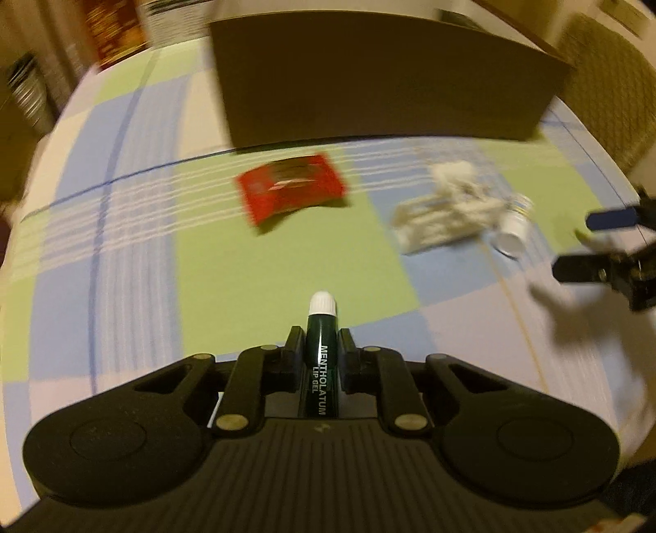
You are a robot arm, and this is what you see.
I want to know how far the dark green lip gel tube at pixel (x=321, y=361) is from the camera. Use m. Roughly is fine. The camera is 0.13 meters from the dark green lip gel tube at pixel (x=321, y=361).
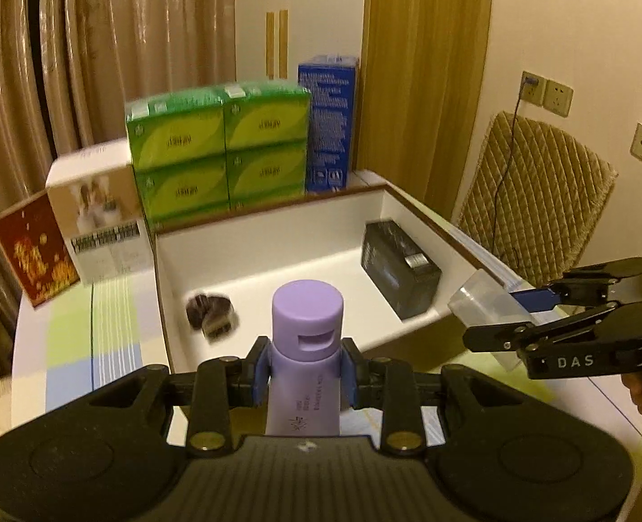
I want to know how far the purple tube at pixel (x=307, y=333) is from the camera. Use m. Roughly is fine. The camera is 0.12 meters from the purple tube at pixel (x=307, y=333).
